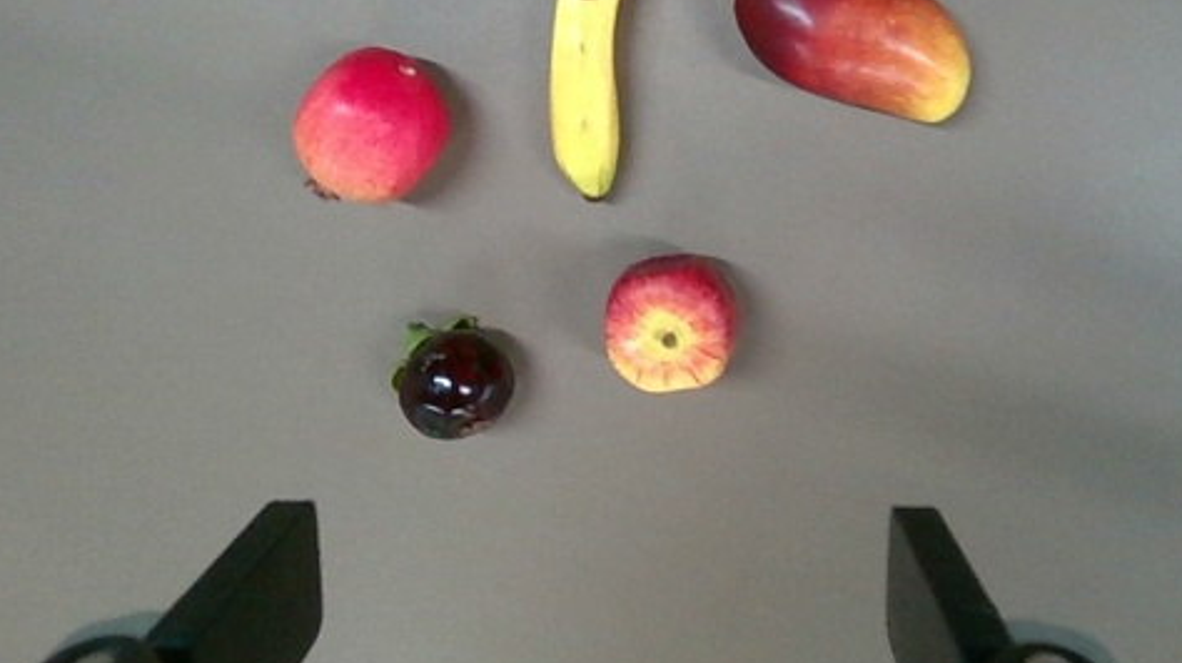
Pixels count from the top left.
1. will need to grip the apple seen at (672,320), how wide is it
approximately 0.066m
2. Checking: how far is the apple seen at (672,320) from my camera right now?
approximately 0.470m
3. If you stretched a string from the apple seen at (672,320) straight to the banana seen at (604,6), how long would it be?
approximately 0.158m
